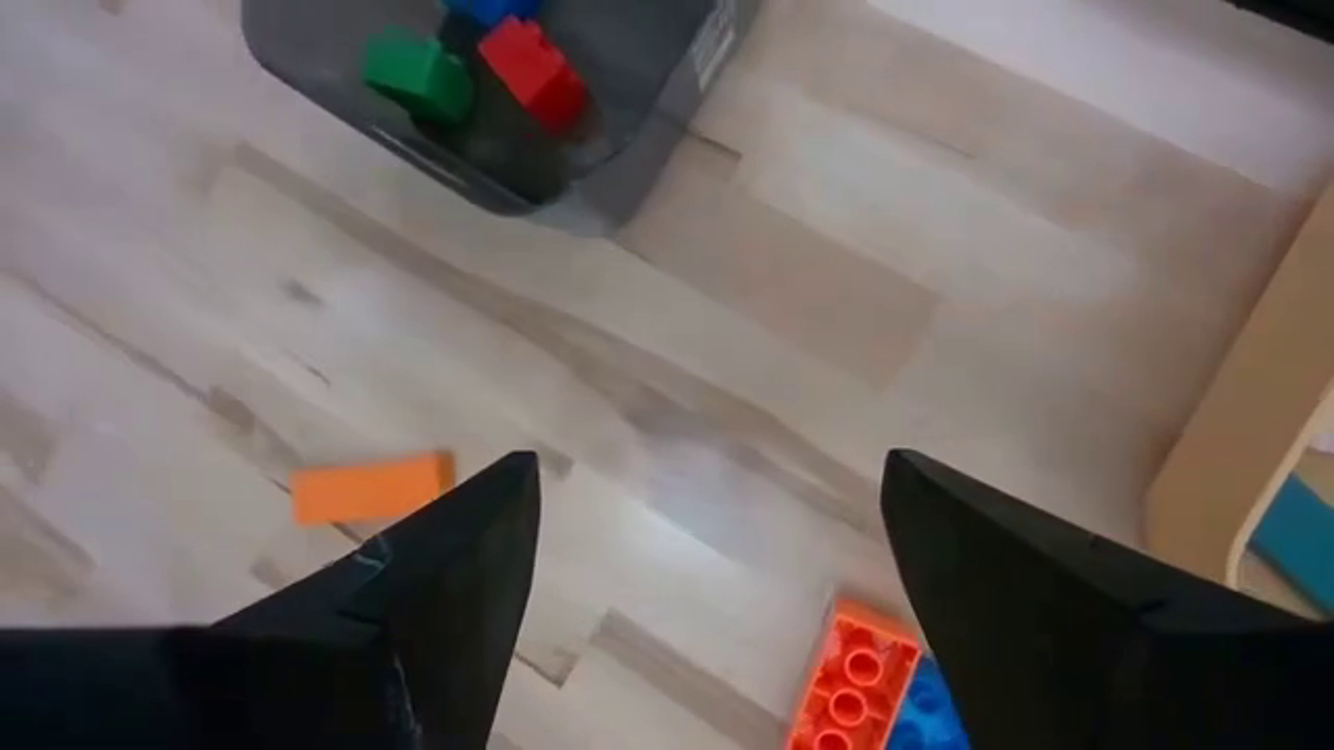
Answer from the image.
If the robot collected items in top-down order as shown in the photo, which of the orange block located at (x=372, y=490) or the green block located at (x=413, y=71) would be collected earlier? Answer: The green block
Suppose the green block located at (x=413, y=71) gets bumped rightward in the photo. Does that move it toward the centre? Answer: Yes
